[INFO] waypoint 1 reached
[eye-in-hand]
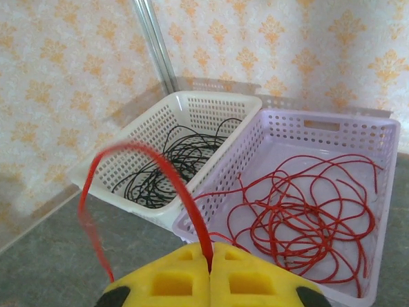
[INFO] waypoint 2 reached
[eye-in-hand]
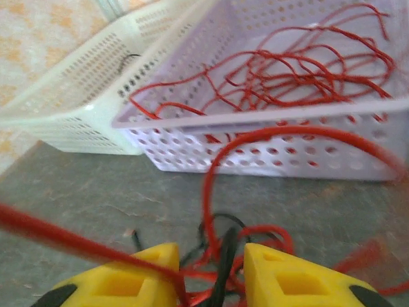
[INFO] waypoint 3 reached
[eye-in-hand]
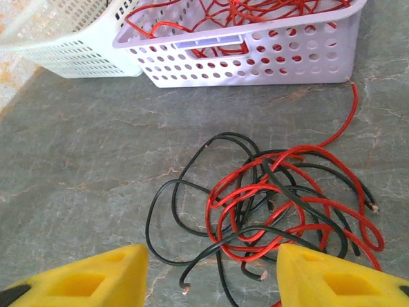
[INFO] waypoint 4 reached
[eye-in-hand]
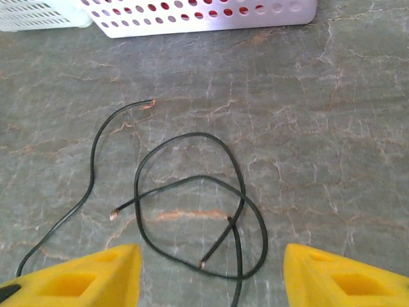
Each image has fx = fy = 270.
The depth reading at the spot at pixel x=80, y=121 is 28.8 cm.
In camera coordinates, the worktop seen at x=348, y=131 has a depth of 18.6 cm.
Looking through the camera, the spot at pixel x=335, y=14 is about 23.2 cm away.
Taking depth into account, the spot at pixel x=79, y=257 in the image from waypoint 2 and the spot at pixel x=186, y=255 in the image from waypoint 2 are 12.5 cm apart.
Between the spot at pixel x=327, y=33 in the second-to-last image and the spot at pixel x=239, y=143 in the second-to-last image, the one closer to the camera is the spot at pixel x=327, y=33 in the second-to-last image.
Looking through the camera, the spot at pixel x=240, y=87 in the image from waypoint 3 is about 30.7 cm away.
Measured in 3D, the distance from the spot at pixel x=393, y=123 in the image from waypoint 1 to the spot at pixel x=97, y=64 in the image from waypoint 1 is 65.3 cm.
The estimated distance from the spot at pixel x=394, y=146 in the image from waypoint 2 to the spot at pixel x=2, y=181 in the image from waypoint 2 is 58.5 cm.
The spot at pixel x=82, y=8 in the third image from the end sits 65.4 cm from the camera.
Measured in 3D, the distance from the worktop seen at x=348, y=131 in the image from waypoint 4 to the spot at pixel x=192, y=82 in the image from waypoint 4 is 14.3 cm.
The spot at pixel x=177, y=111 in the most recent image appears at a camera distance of 24.8 cm.
